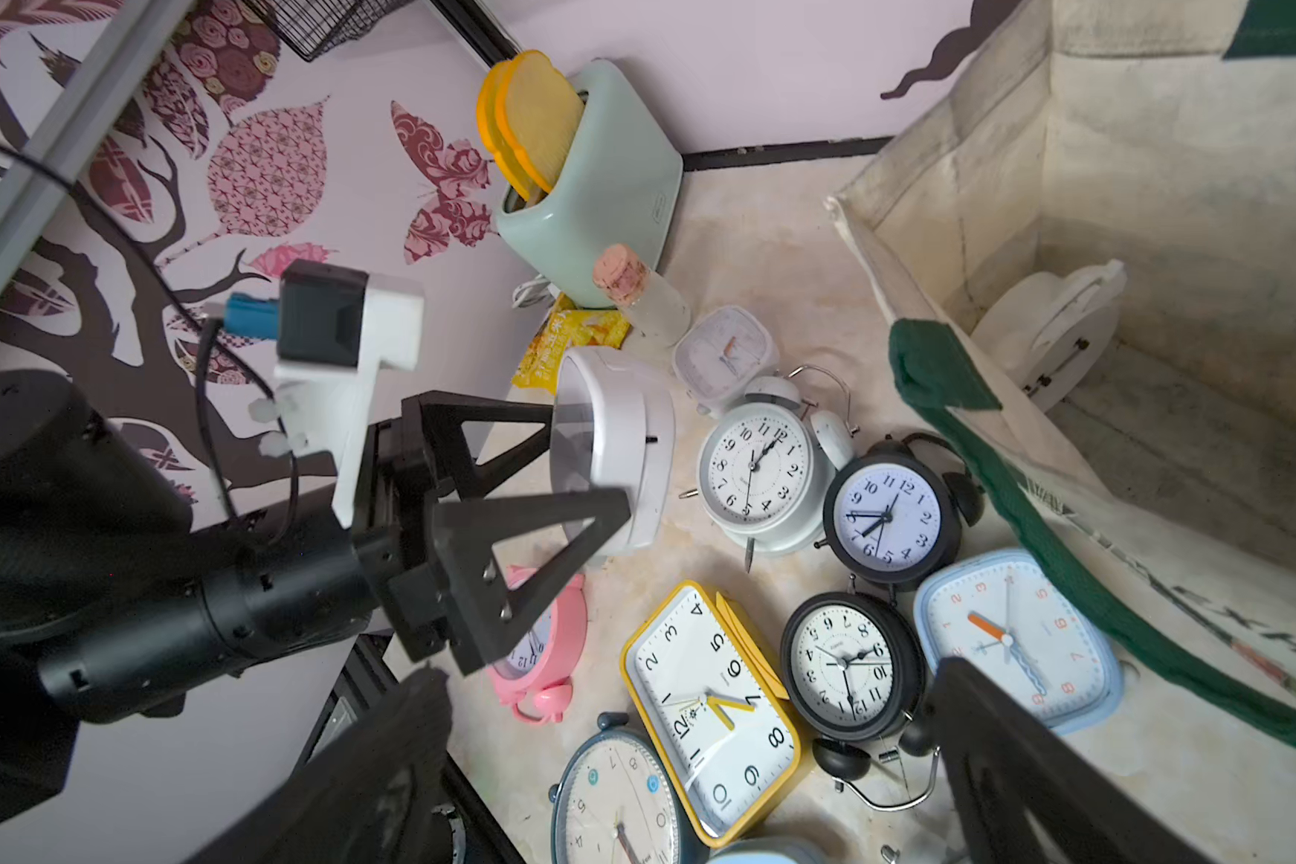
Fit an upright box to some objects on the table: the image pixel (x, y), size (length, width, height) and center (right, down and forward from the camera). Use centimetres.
1. yellow rectangular clock: [718, 716], [14.8, 11.4, 4.2], [5.2, 18.9, 39.0] cm

